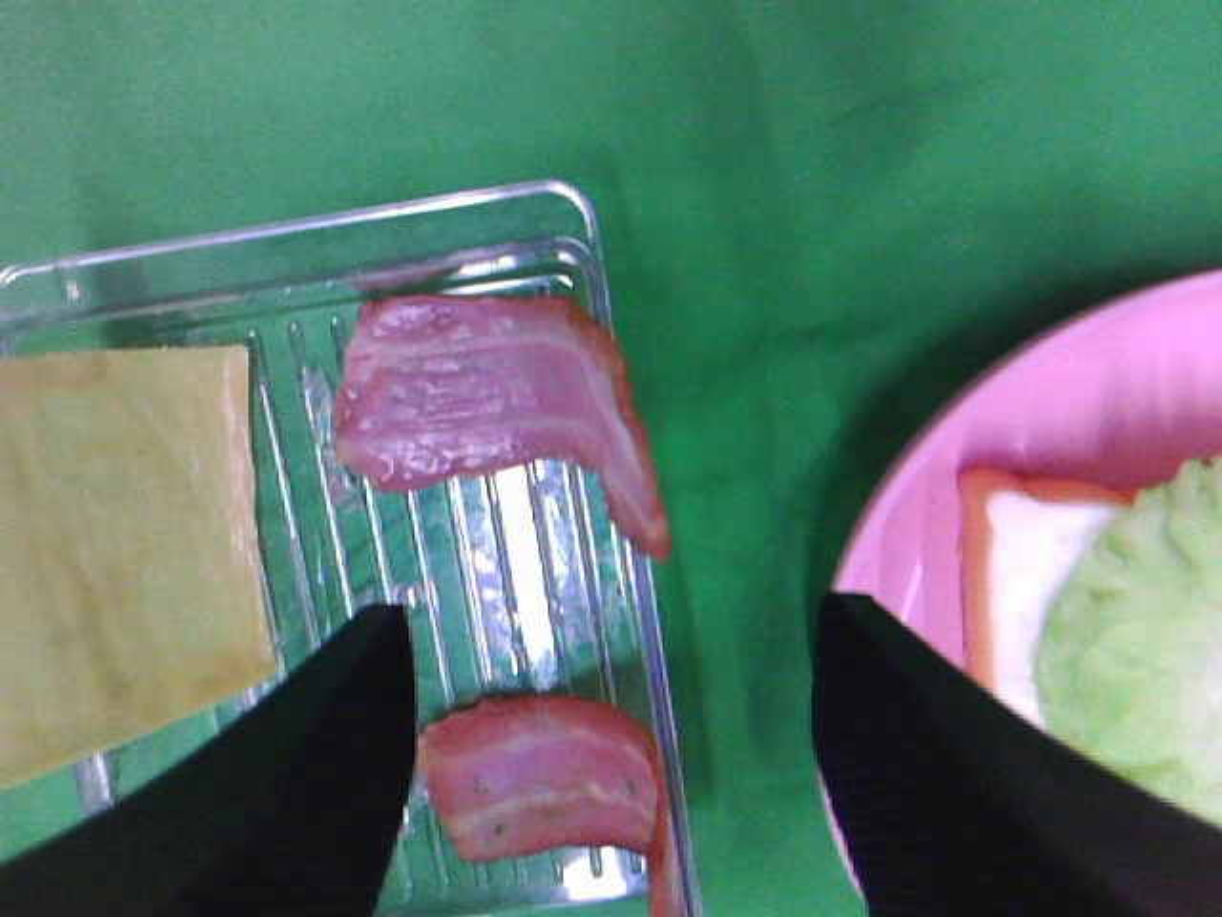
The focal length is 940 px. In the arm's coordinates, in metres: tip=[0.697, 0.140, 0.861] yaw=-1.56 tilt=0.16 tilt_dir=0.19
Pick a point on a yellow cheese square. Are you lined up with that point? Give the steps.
Yellow cheese square: at (134, 619)
Spot straight below the gripper: (610, 511)
Gap right in the image ≈ -0.110 m
Gap up in the image ≈ -0.037 m
Image right, in the arm's axes = (cos(yaw), sin(yaw)) = (cos(-1.56), sin(-1.56)) = (0.011, -1.000)
Image up, in the arm's axes = (-sin(yaw), cos(yaw)) = (1.000, 0.011)
Move = gap right · image right + gap up · image up = -0.110 · (0.011, -1.000) + (-0.037) · (1.000, 0.011) = (-0.038, 0.110) m
Goal = tip + move = (0.697, 0.140) + (-0.038, 0.110) = (0.659, 0.250) m
Length of the move = √((-0.038)² + 0.110²) = 0.116 m
Lined up (within 0.02 m)? 0.116 ≥ 0.02, so no
